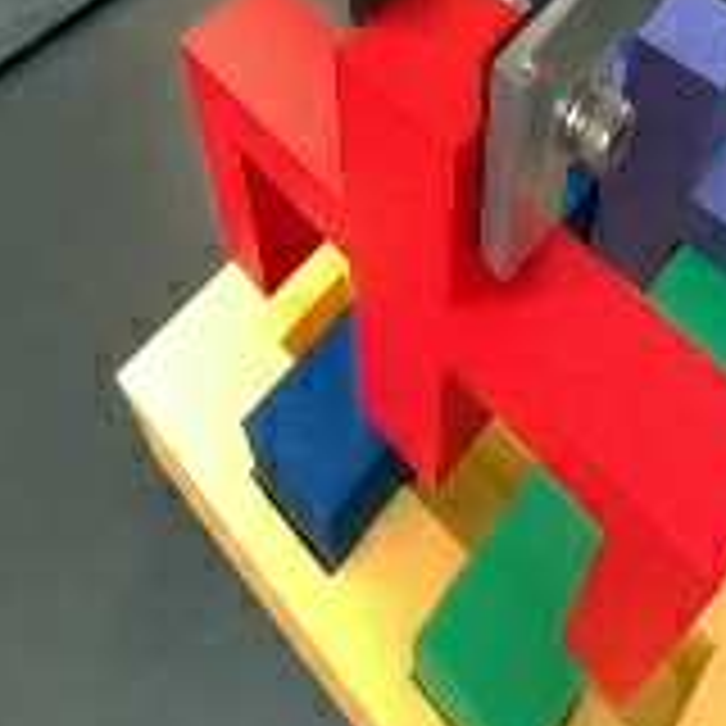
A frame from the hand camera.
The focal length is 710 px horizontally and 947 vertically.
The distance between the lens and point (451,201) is 13 centimetres.
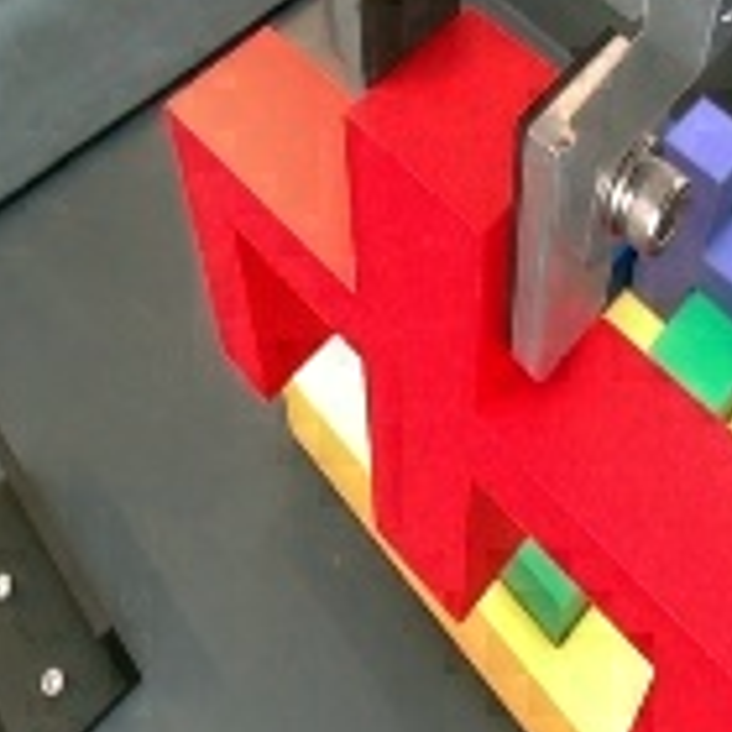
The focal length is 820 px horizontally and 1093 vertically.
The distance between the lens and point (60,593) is 41 centimetres.
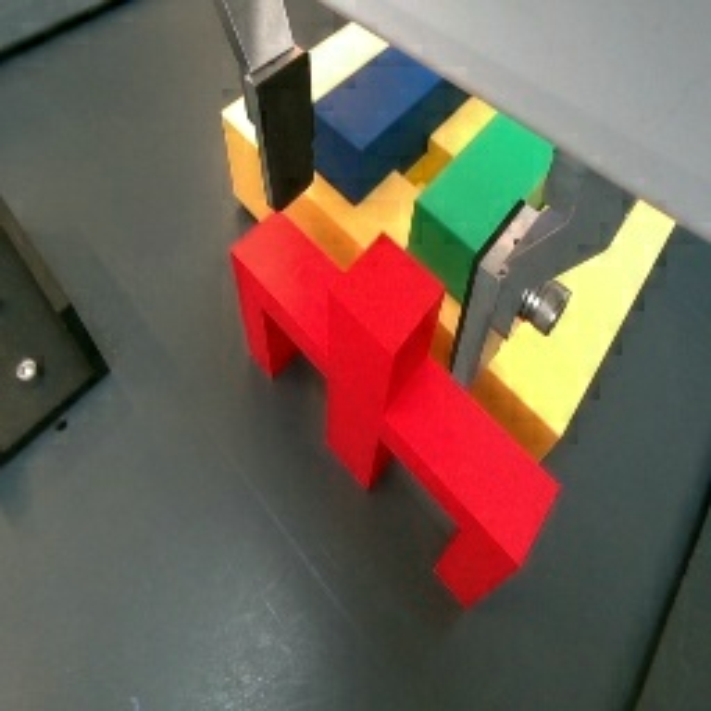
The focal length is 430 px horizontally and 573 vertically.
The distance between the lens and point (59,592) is 20 centimetres.
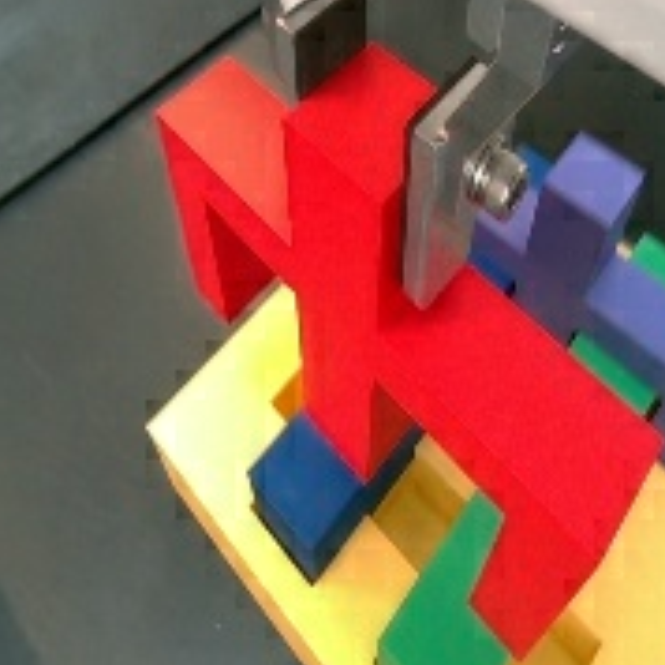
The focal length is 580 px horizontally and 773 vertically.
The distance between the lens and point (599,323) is 25 centimetres.
